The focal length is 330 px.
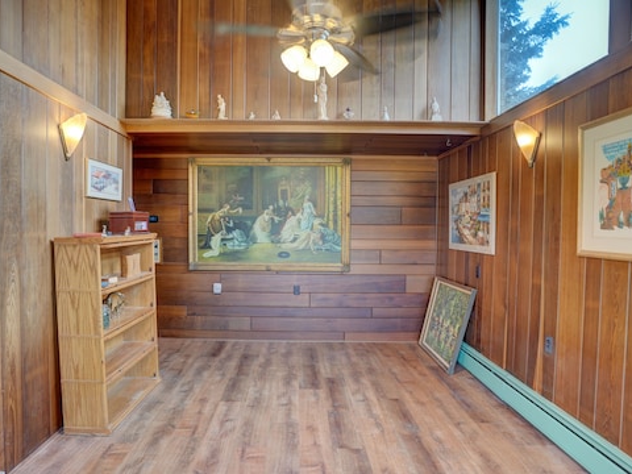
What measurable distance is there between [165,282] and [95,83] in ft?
7.13

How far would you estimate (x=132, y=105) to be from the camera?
3.10 m

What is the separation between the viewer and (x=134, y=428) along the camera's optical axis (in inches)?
84.5

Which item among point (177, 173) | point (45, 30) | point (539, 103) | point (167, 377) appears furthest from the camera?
point (177, 173)

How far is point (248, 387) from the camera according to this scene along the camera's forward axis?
2757 millimetres

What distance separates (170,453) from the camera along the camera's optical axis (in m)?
1.94

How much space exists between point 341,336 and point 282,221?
1.51 meters

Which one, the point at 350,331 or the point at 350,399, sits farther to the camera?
the point at 350,331

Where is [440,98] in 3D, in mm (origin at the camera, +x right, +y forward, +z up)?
(1221, 3381, 1387)

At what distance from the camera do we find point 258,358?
334 centimetres

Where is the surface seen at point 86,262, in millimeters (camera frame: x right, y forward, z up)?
(-1483, 1996, -164)

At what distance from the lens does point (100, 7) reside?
261cm

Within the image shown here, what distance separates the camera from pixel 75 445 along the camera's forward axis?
6.42 ft

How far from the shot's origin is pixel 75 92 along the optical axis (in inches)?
88.8

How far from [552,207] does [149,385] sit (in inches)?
131

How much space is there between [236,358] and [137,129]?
95.2 inches

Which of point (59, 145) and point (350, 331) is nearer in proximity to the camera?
point (59, 145)

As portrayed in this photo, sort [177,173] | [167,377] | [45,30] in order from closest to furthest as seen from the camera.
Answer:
[45,30] < [167,377] < [177,173]

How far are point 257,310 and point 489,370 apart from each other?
2362mm

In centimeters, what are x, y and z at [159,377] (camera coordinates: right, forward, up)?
(-141, 284, -126)

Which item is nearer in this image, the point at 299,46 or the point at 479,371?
the point at 299,46

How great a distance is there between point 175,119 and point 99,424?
2.46 m

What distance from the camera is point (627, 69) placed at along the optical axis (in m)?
1.80
